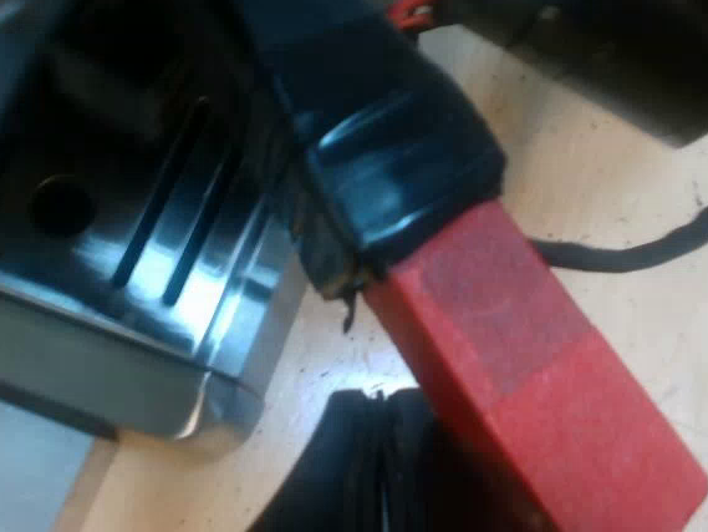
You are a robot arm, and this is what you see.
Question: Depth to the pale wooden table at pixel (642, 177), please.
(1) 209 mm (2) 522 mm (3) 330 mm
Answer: 3

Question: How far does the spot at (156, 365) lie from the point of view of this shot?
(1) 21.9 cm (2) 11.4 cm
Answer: 1

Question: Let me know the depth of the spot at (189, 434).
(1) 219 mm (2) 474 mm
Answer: 1

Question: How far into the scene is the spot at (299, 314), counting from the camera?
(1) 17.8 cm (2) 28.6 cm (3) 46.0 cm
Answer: 2

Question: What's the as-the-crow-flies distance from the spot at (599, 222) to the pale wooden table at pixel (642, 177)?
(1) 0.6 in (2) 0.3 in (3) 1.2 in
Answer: 3

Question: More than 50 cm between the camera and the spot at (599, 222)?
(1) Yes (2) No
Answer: 2

